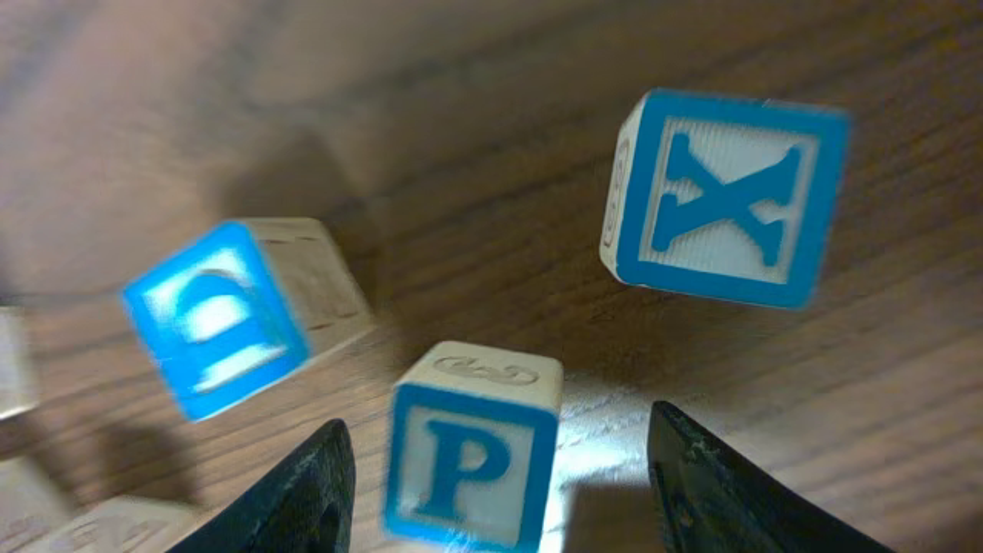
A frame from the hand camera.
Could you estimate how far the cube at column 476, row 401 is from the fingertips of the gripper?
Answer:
About 0.6 in.
